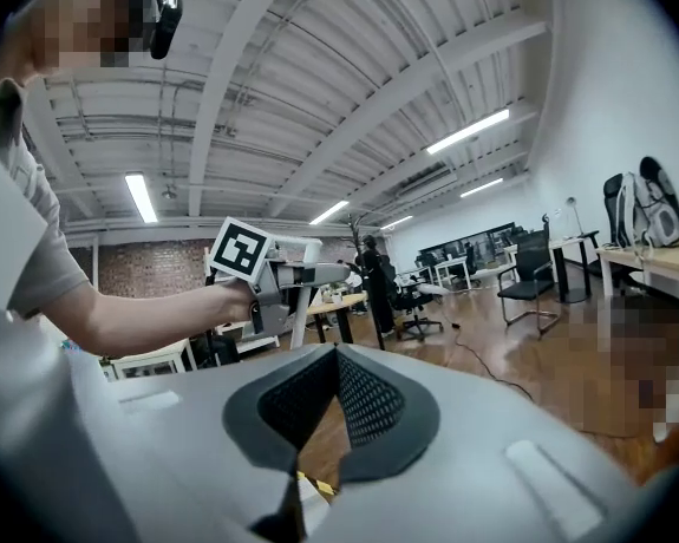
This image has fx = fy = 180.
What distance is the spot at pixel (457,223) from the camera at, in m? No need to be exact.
Approx. 4.44 m.
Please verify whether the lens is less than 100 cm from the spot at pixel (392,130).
No.
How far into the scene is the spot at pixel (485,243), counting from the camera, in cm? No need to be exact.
Approx. 408 cm.
